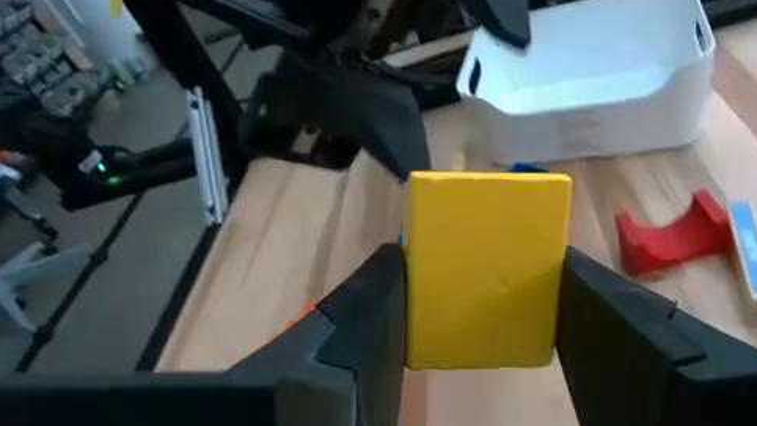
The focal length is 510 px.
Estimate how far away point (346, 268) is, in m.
0.422
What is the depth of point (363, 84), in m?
0.196
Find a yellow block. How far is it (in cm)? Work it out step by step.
Pixel: (484, 228)
Edges: (487, 173), (487, 367)
Span in pixels = 367 - 173 = 194 px
Actual span: about 3.7 cm
Distance from the camera = focal length * actual span / span in pixels = 510 * 3.7 / 194 = 9.7 cm
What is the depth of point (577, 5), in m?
0.466
